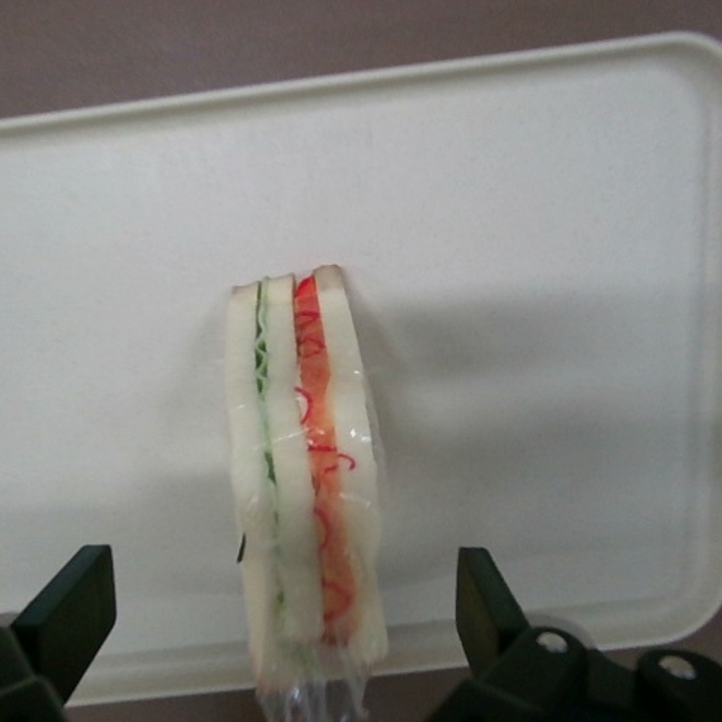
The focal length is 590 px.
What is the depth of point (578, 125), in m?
0.229
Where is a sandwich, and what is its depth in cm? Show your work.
Pixel: (303, 468)
Opposite edges: (233, 500), (380, 490)
Span in pixels = √((380 − 233)² + (500 − 490)²) = 147 px
Physical span ≈ 4.8 cm
Depth = focal length × physical span ÷ span in pixels = 590 × 4.8 ÷ 147 = 19.3 cm
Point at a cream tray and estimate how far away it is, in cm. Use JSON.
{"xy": [570, 226], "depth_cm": 23.9}
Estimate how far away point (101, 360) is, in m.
0.250
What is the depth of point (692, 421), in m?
0.259
